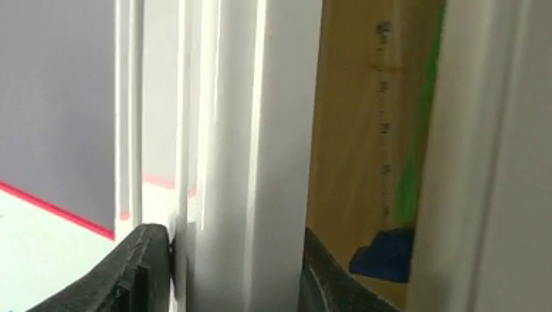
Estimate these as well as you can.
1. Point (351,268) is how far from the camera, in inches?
12.6 inches
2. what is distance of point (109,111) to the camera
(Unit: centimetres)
69.7 centimetres
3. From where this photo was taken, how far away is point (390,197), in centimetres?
32.9 centimetres
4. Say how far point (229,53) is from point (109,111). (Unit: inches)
24.4 inches
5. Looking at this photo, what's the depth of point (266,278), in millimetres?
112 millimetres
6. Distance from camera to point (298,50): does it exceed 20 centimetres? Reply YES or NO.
NO
